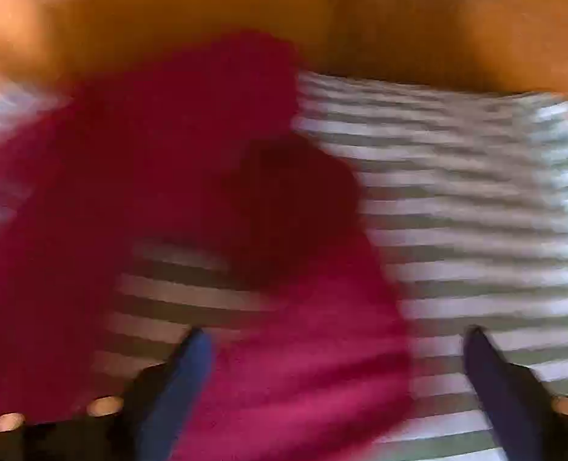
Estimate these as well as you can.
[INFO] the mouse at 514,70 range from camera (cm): Not in the image.
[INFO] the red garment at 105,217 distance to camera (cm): 27.5
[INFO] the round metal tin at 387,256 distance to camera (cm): Round metal tin not found.
